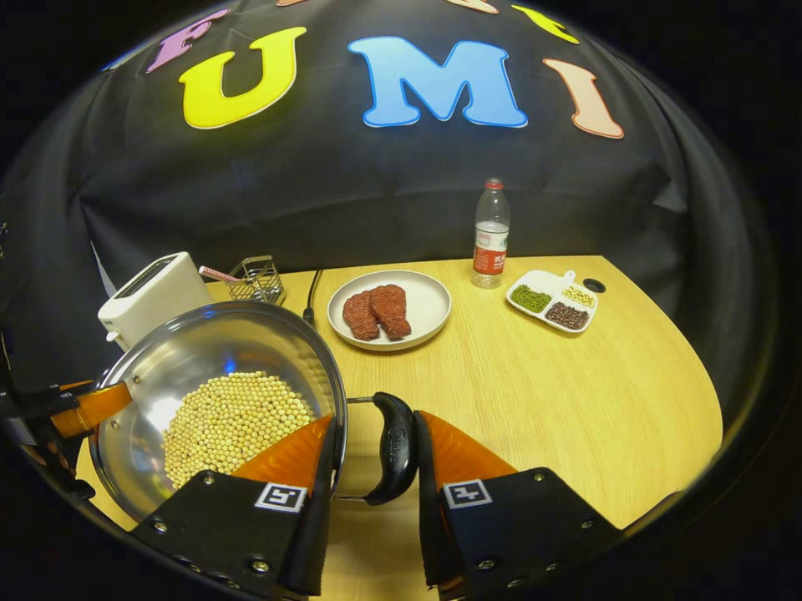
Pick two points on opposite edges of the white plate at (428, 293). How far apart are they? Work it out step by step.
True span ≈ 20.2 cm
Edge pixels: (327, 310), (449, 310)
Span in pixels = 449 - 327 = 122 px
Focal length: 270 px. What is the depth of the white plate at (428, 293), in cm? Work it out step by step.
Distance = focal length * true span / span in pixels = 270 * 20.2 / 122 = 44.7 cm
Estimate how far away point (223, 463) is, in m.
0.153
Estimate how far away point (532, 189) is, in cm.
45.2
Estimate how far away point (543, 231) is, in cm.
50.9
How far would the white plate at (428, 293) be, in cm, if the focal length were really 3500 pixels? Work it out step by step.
Distance = focal length * true span / span in pixels = 3500 * 20.2 / 122 = 579.5 cm
